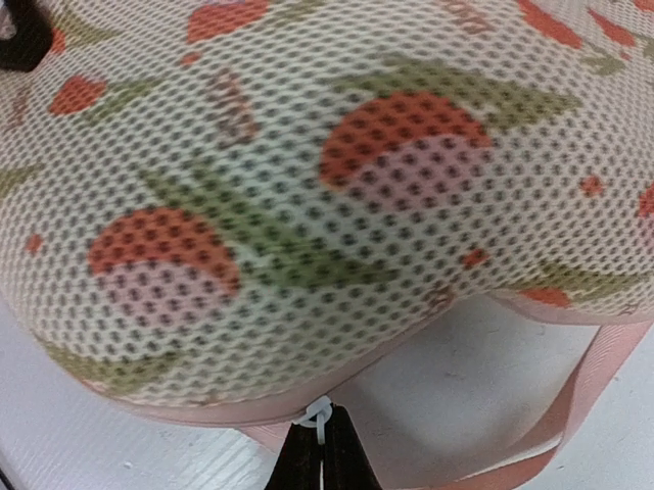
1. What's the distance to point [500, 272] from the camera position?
0.068 metres
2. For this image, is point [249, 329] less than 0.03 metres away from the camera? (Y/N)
N
